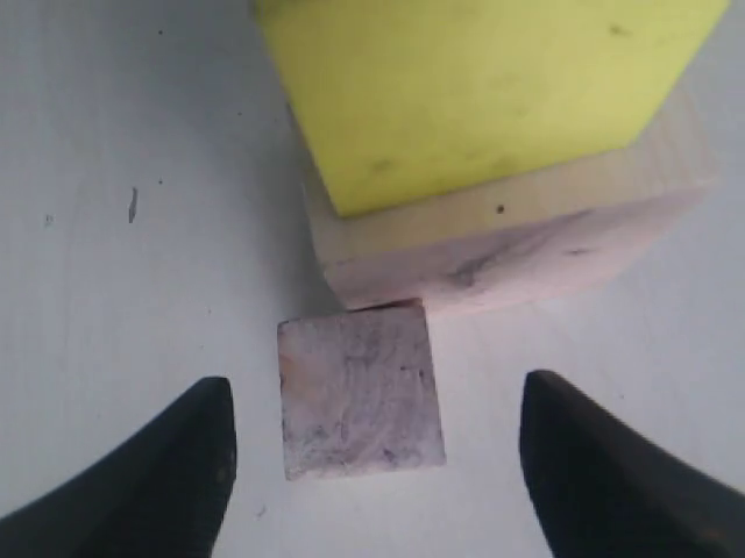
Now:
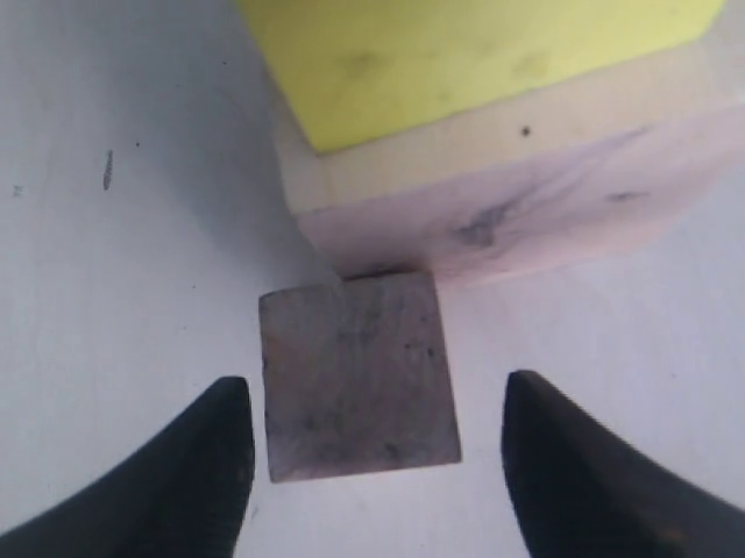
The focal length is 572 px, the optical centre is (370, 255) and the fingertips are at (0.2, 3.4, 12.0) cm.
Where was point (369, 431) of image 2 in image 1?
[370, 438]
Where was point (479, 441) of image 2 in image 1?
[459, 448]
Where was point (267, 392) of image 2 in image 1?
[283, 404]
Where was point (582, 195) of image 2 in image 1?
[545, 251]
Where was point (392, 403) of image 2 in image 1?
[390, 416]
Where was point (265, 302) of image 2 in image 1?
[283, 329]
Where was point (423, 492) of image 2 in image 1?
[410, 493]
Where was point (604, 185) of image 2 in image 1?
[563, 244]
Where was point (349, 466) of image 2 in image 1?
[353, 468]
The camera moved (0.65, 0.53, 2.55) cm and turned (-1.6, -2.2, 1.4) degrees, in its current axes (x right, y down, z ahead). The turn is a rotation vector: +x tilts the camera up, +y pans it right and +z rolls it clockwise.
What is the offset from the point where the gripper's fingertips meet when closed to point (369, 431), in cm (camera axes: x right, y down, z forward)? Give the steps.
In image 1: (370, 438)
Lens distortion: small
Without the rotation = (370, 438) rotated by (1.6, 2.2, -1.4) degrees = (396, 420)
Shift in x = 396 - 369 = 27 px
Pixels from centre = 396 - 370 = 26 px
Depth = (focal length * move right - pixels from centre * move ahead) / shift = (572 * 0.65 - 26 * 2.55) / 27 = (371.8 - 66.3) / 27 = 305.5 / 27 = 11.3 cm
Right of the camera = (x - centre x) * depth / focal length = (369 - 370) * 11.3 / 572 = 0.0 cm
Down from the camera = (y - centre y) * depth / focal length = (431 - 255) * 11.3 / 572 = 3.5 cm
From the fingertips = (right, down, depth) - fingertips = (0.0, 3.5, 11.3) - (0.2, 3.4, 12.0) = (-0.2, 0.1, -0.7) cm
Would closing now pinch that exact spot? yes
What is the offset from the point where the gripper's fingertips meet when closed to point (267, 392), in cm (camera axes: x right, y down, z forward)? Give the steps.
In image 1: (283, 404)
Lens distortion: small
Without the rotation = (283, 404) rotated by (1.6, 2.2, -1.4) degrees = (309, 388)
Shift in x = 309 - 267 = 42 px
Pixels from centre = 309 - 370 = -61 px
Depth = (focal length * move right - pixels from centre * move ahead) / shift = (572 * 0.65 - (-61) * 2.55) / 42 = (371.8 - (-155.55)) / 42 = 527.35 / 42 = 12.6 cm
Right of the camera = (x - centre x) * depth / focal length = (267 - 370) * 12.6 / 572 = -2.3 cm
Down from the camera = (y - centre y) * depth / focal length = (392 - 255) * 12.6 / 572 = 3.0 cm
From the fingertips = (right, down, depth) - fingertips = (-2.3, 3.0, 12.6) - (0.2, 3.4, 12.0) = (-2.5, -0.4, 0.6) cm
Would closing now pinch that exact spot? maybe
